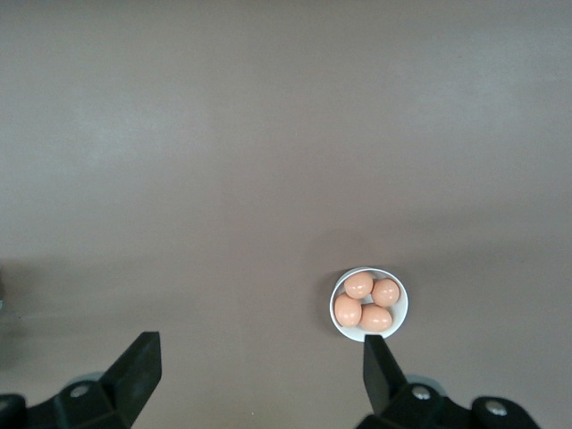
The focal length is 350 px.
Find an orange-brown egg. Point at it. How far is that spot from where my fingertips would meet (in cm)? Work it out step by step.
Where the fingertips would meet: pixel (265, 341), depth ≈ 16.4 cm
Orange-brown egg: pixel (376, 319), depth ≈ 52.1 cm
Forward = object depth - fingertip depth = 52.1 - 16.4 = 35.7 cm
Right of the fingertips ≈ 14.5 cm
Down from the fingertips ≈ 9.7 cm
Total distance = sqrt(forward^2 + right^2 + down^2) = sqrt(35.7^2 + 14.5^2 + 9.7^2) = 39.7 cm
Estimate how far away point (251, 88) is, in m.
0.513
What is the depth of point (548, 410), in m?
0.601
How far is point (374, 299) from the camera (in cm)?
52.8
